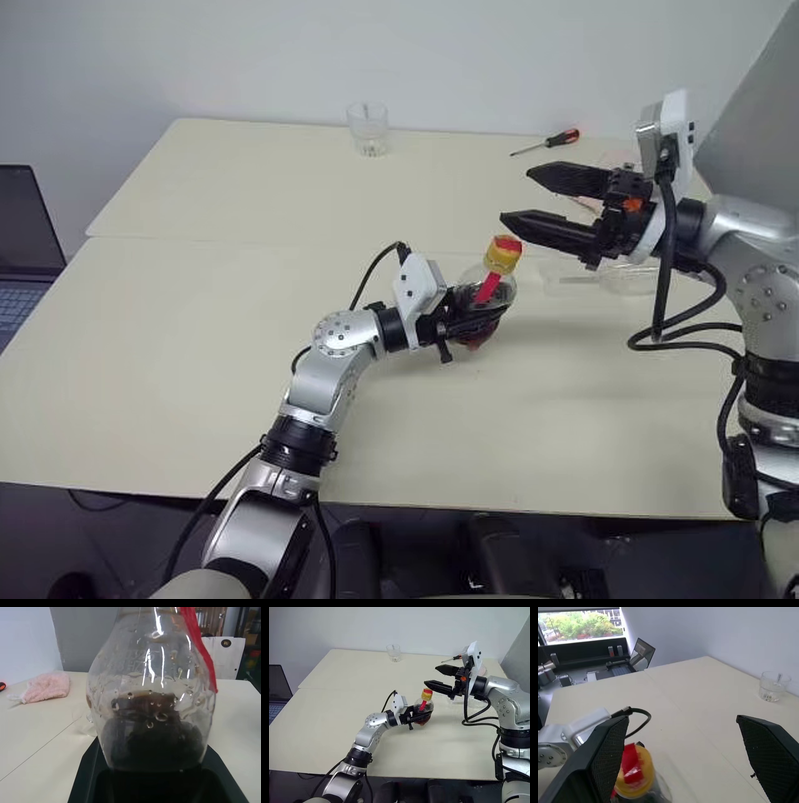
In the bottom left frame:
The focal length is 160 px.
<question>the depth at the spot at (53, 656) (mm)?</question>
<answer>763 mm</answer>
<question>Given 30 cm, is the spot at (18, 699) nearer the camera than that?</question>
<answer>no</answer>
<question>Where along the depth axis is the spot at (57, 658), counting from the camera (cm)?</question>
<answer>78.5 cm</answer>
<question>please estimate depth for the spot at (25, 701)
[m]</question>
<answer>0.425 m</answer>
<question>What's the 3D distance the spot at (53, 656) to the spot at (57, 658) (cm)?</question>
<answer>2.6 cm</answer>
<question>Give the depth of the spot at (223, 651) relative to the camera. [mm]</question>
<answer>931 mm</answer>
